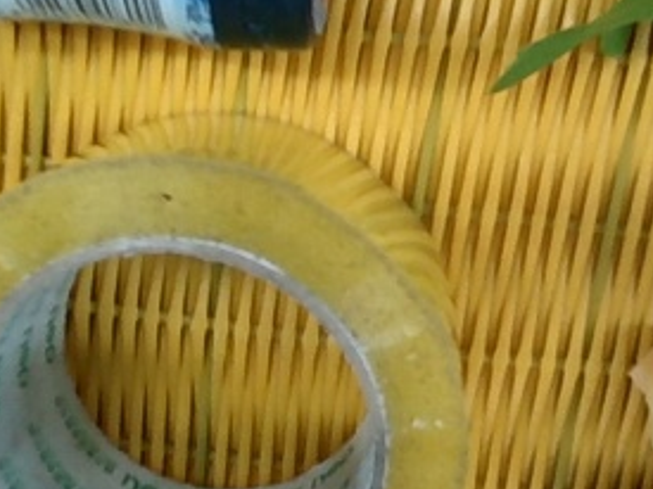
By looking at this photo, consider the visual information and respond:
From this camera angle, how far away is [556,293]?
21.2 centimetres

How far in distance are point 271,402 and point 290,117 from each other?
0.230ft

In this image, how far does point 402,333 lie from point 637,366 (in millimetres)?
70

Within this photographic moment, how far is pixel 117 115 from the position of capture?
21.1cm

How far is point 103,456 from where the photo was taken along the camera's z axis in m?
0.23

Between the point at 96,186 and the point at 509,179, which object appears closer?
the point at 96,186

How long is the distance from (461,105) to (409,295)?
57mm

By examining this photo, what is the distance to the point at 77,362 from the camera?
229 mm

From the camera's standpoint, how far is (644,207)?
205mm

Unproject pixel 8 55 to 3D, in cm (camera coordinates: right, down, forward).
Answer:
(-7.1, -4.3, 21.0)

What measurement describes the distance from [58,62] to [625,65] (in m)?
0.13

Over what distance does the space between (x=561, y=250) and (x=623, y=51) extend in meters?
0.05

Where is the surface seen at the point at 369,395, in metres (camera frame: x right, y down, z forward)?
(0.008, 0.028, 0.174)

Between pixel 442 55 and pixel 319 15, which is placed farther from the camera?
pixel 442 55

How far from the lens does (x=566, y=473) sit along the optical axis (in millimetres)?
224

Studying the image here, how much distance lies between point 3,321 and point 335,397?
0.08 metres

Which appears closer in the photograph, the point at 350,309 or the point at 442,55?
the point at 350,309

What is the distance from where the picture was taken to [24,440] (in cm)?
20.3

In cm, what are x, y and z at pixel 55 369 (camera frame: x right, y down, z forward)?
(-6.2, 2.9, 22.2)

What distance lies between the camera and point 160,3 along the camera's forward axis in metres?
0.16

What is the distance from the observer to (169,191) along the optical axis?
164 millimetres
